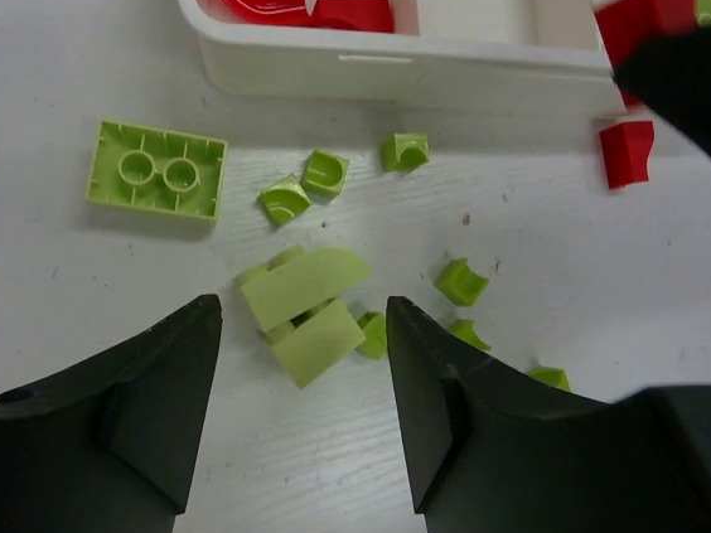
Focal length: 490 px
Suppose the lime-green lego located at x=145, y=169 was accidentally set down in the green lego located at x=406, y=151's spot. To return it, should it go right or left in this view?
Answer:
Left
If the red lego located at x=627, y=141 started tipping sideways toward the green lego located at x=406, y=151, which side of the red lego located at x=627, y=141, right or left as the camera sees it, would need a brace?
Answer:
Left
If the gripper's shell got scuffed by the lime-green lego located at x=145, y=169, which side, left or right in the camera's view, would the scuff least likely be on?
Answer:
Right
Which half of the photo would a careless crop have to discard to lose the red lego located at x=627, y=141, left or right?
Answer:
Right
